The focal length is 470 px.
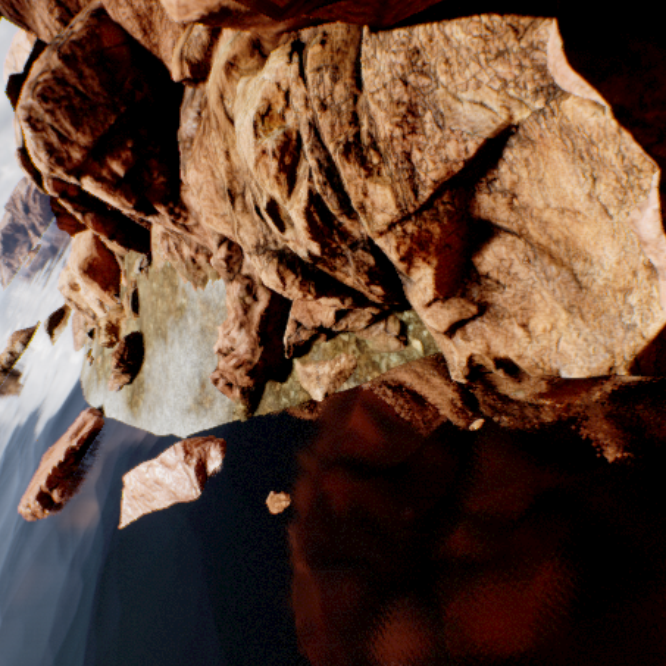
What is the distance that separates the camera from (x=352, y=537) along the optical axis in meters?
6.26

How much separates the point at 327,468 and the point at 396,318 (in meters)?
2.57

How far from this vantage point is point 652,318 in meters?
4.78

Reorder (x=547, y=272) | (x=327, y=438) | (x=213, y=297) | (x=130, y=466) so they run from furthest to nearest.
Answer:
1. (x=130, y=466)
2. (x=213, y=297)
3. (x=327, y=438)
4. (x=547, y=272)

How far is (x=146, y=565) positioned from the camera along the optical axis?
931 centimetres

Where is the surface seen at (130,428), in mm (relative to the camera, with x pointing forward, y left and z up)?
(13807, 6320, -2985)

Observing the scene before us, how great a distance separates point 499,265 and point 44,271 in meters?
85.1

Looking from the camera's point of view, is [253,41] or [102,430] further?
[102,430]

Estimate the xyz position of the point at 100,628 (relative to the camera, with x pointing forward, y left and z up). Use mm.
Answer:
(9207, 5030, -6403)

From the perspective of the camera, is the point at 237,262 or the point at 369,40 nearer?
the point at 369,40

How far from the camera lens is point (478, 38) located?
439 cm

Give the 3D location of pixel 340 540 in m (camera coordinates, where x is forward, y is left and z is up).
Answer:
(6.36, -0.08, -2.90)

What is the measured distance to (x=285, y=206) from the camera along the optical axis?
5.35m

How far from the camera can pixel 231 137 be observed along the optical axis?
19.4 ft

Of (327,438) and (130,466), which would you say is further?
(130,466)

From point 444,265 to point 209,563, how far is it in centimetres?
649

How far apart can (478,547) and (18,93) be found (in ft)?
68.5

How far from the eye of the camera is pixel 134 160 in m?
7.62

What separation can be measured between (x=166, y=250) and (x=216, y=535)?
6.63 m

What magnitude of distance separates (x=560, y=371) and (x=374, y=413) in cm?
267

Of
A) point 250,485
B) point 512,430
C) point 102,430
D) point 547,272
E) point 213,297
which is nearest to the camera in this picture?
point 547,272

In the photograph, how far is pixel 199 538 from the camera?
8.56 m

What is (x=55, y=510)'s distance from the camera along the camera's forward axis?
14.8m
